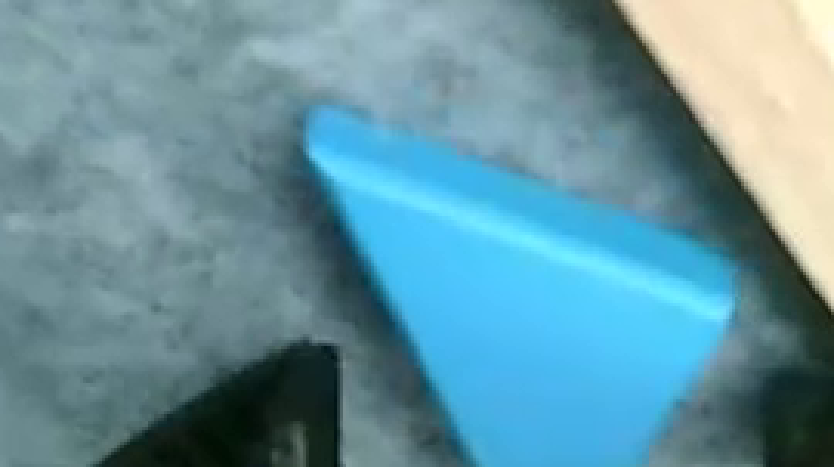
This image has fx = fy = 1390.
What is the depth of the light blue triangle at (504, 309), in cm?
10.5
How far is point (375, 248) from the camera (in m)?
0.101
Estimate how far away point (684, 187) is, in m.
0.107
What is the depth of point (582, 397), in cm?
10.7
